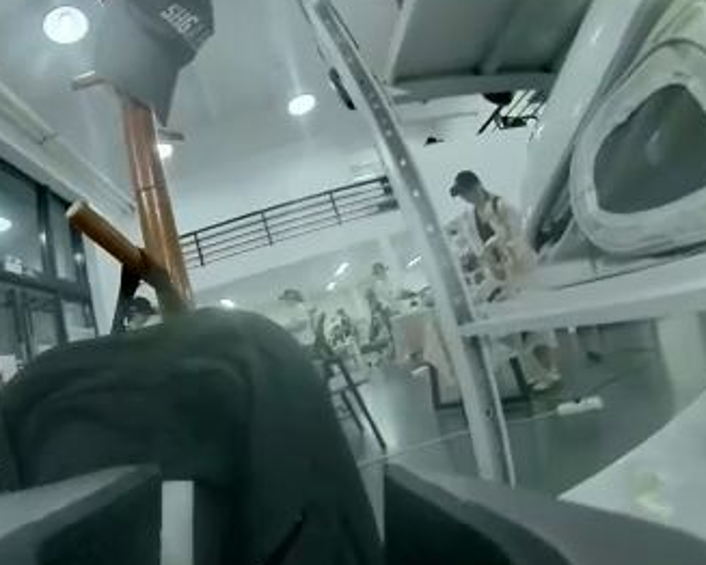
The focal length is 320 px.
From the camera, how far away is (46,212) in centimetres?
366.7

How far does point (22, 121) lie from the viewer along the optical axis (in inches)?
109.09

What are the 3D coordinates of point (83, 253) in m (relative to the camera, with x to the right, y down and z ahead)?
(-4.652, -0.616, 4.443)

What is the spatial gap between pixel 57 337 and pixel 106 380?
5.419m

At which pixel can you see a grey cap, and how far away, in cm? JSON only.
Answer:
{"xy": [160, 16], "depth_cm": 25.0}

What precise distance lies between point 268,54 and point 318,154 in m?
2.294

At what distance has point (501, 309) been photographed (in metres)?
0.434

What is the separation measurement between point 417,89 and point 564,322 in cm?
46.6

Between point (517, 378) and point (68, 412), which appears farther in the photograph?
point (517, 378)

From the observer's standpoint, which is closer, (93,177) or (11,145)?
(11,145)

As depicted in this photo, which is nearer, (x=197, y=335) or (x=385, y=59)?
(x=197, y=335)

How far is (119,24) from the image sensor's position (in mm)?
234

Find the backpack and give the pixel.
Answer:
[225,561]

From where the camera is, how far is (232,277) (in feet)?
17.662

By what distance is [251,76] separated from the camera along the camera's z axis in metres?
4.187

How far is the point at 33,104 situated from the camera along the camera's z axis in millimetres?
2744

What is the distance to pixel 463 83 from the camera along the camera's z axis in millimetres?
576

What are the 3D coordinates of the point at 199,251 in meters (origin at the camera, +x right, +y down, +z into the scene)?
(-2.772, -0.618, 5.501)

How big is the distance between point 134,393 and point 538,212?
0.449 metres
